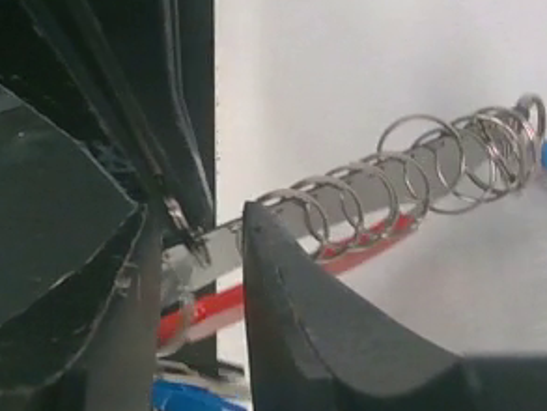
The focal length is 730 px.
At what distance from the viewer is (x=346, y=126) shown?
316 millimetres

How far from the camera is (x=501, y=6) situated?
0.31 meters

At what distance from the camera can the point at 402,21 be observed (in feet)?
1.07

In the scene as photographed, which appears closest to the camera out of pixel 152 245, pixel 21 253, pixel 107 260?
pixel 107 260

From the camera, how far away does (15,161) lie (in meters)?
0.38

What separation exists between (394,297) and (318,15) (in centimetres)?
14.5

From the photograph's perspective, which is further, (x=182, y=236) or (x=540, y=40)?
(x=540, y=40)

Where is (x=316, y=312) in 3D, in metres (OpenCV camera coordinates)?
(0.005, 0.013, 0.093)

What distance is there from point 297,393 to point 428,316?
7.91 inches

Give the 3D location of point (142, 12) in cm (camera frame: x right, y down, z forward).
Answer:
(-2.1, -3.1, 11.4)

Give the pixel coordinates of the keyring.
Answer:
(411, 170)

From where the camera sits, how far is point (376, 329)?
88 mm

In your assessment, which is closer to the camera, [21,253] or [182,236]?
[182,236]

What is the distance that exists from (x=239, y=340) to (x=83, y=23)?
0.20 metres

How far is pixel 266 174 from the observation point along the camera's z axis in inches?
12.72

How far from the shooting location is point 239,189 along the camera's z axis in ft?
1.07

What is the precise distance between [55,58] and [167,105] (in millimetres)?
24

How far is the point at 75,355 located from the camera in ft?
0.25
